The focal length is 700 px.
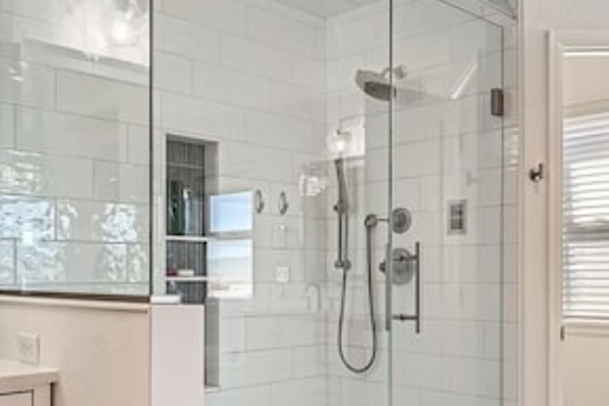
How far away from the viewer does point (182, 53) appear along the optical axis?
8.76 feet

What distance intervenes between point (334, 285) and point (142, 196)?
107 centimetres

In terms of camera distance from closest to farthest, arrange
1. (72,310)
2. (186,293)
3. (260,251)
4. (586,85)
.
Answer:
(72,310), (186,293), (260,251), (586,85)

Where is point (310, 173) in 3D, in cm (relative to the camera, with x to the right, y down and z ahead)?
(2, -11, 294)

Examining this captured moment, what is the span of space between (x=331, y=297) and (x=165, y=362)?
1308mm

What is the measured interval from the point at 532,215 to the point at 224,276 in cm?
127

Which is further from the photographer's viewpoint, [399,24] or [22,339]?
[399,24]

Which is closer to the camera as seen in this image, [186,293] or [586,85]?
[186,293]

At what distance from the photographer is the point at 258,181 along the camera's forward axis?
287 cm

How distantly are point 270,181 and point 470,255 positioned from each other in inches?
35.5

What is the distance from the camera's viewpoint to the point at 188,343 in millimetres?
1665

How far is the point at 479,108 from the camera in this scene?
3.08 meters

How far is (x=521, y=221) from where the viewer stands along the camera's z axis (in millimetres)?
2933

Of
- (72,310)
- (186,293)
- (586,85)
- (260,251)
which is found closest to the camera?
(72,310)

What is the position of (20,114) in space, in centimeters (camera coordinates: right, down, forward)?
(-96, -30, 235)

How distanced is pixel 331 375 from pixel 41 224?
1.30m

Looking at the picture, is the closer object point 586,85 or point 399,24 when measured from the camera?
point 399,24

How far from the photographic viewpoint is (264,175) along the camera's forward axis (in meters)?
2.90

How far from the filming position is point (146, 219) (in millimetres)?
1989

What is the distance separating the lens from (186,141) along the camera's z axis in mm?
2552

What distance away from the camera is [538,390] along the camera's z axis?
9.30 feet

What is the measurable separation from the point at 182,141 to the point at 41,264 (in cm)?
67

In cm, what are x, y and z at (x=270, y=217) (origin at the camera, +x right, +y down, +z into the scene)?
(-14, 7, 287)
